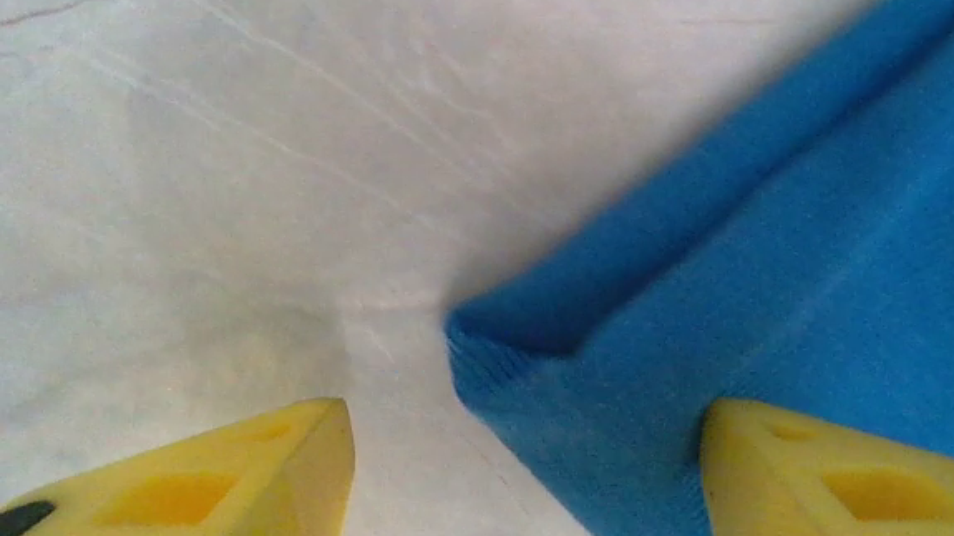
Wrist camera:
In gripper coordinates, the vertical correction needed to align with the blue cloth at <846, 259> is 1 in up.
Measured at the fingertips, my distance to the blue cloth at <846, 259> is 2 in.
